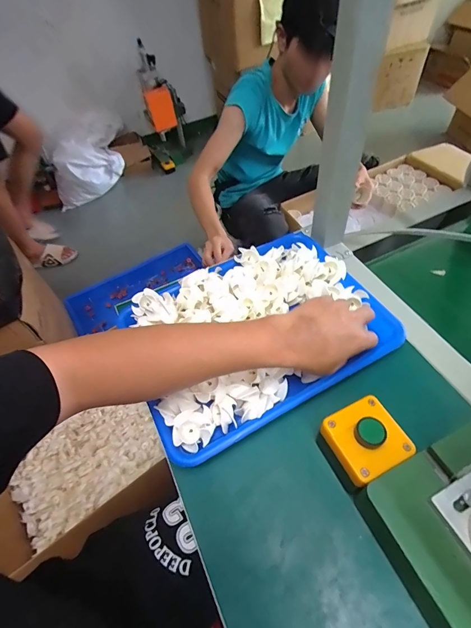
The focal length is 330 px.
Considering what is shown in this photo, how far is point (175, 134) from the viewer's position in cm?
218.5

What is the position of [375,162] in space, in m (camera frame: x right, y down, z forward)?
(0.524, -0.566, 1.243)

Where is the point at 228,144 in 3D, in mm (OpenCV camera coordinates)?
(-23, -545, 1072)

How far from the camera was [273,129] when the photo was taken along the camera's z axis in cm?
113.6

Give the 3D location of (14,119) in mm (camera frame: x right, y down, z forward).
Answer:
(-897, -792, 1351)

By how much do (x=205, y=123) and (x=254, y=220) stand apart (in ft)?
5.897

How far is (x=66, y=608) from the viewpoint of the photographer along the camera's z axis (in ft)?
1.459

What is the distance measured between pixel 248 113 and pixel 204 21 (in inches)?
58.39

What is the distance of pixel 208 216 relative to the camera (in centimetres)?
92.3

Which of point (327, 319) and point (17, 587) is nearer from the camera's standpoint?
point (327, 319)

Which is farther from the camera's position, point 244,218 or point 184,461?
point 244,218

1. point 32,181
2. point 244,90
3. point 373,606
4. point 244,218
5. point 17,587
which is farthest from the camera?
point 32,181

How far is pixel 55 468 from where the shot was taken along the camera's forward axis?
0.909 meters

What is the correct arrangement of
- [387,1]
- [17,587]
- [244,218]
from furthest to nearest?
1. [244,218]
2. [17,587]
3. [387,1]

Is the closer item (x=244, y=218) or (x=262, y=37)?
(x=244, y=218)

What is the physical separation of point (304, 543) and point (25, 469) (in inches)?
34.21

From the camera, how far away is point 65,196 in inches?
73.60

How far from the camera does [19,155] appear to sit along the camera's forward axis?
61.49 inches

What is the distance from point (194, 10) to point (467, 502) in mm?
2678

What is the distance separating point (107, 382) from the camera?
1.031ft

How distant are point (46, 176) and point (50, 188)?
12.7 centimetres

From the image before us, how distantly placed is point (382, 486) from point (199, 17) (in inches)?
103.78

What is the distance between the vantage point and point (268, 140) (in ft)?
3.769
